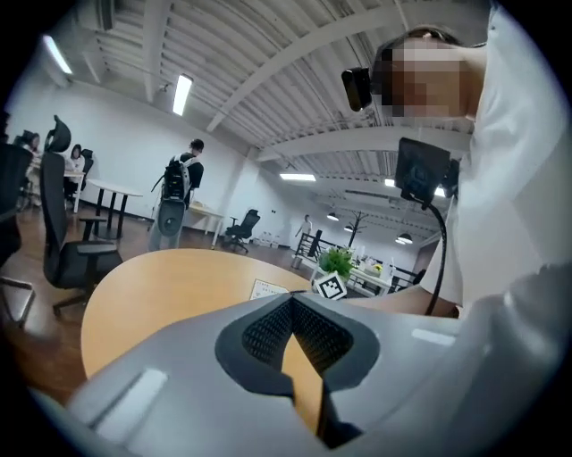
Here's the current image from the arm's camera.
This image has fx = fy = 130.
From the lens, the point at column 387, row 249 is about 4241 mm away.
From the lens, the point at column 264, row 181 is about 4656 mm away.
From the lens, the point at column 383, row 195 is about 3575 mm away.
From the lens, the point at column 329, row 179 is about 4297 mm away.
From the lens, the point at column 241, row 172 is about 3797 mm away.
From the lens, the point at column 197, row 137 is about 2758 mm away.
